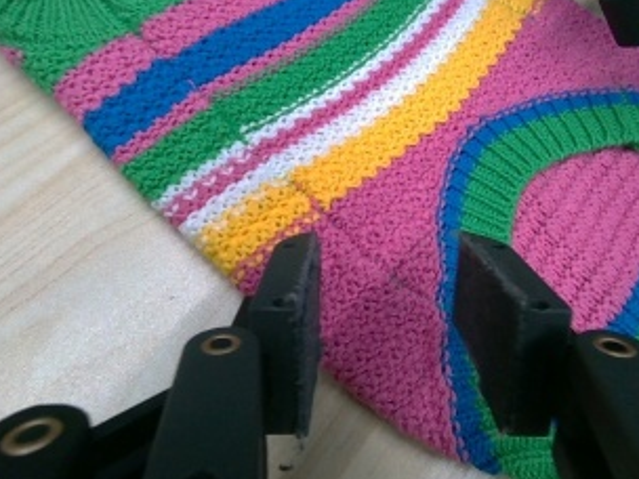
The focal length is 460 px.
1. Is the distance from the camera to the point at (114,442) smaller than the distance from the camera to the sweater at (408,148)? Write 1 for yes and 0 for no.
1
